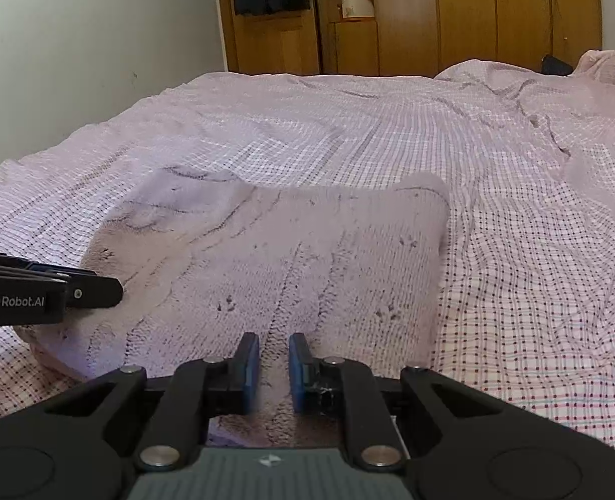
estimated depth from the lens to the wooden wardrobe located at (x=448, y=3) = 206 cm.
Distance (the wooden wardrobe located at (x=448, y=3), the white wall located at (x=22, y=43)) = 272 cm.
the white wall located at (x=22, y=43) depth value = 135 cm.
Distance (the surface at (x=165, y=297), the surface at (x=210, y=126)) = 56 cm.
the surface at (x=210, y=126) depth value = 65 cm.
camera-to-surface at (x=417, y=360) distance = 13 cm.
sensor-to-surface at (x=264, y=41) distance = 316 cm.
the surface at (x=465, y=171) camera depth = 43 cm.
